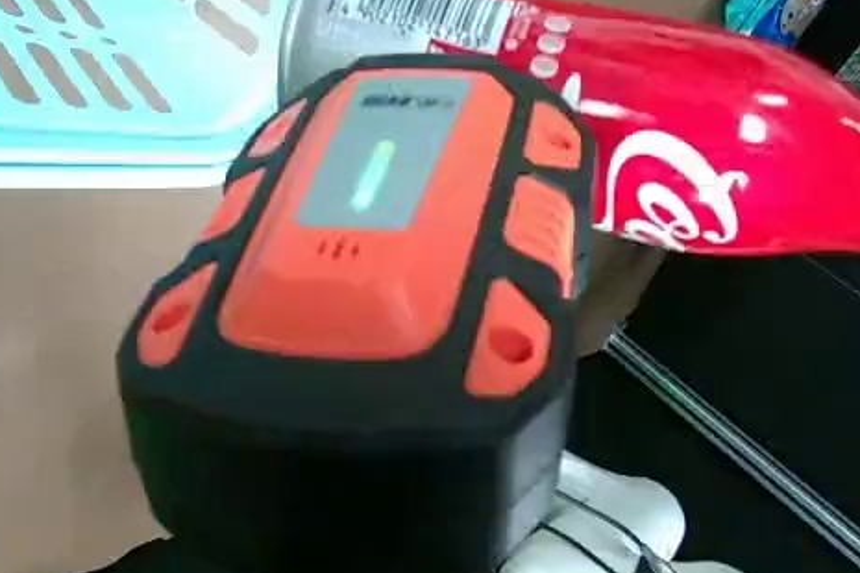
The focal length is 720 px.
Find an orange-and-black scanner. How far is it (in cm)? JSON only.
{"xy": [346, 376], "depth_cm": 9.3}
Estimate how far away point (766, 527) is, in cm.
124.4
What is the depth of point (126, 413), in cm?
9.7
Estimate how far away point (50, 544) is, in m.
0.71
